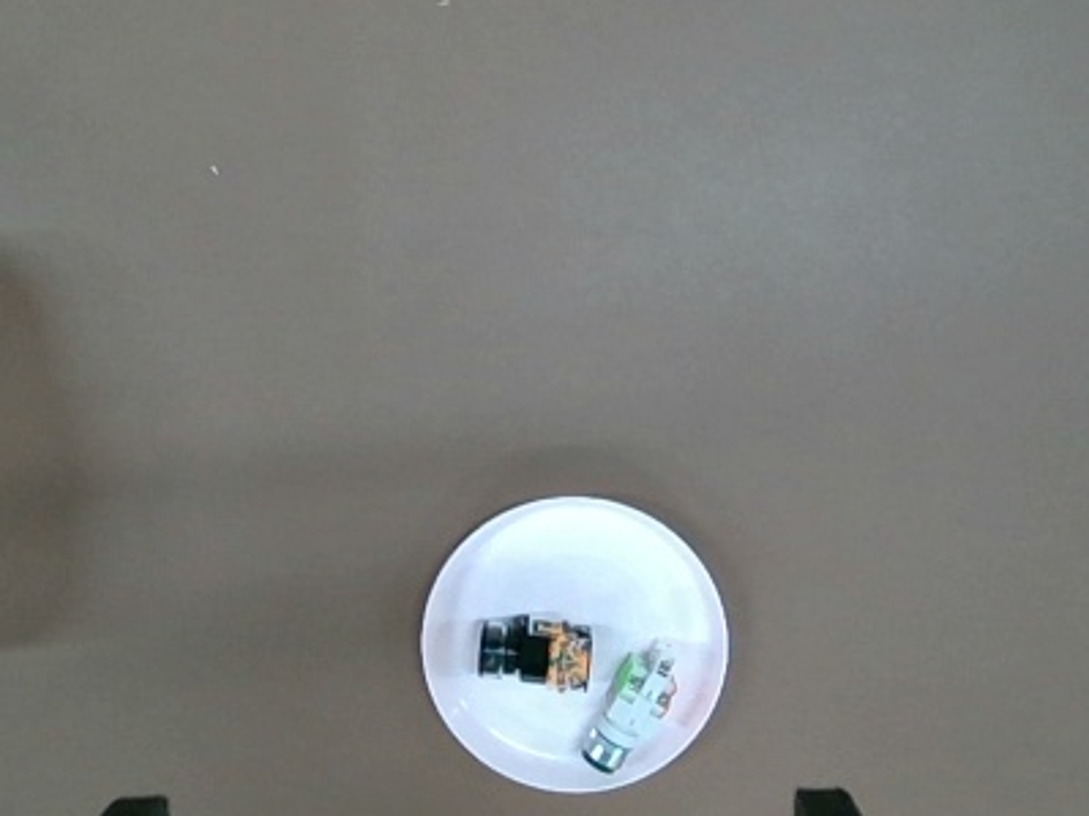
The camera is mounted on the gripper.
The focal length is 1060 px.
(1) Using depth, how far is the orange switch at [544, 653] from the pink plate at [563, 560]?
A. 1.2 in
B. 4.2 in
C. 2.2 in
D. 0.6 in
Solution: C. 2.2 in
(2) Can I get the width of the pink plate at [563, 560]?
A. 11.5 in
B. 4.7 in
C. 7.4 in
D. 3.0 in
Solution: C. 7.4 in
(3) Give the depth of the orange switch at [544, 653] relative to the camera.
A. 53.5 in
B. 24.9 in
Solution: B. 24.9 in
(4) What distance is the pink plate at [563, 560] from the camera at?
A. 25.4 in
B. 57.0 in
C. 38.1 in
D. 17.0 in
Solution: A. 25.4 in
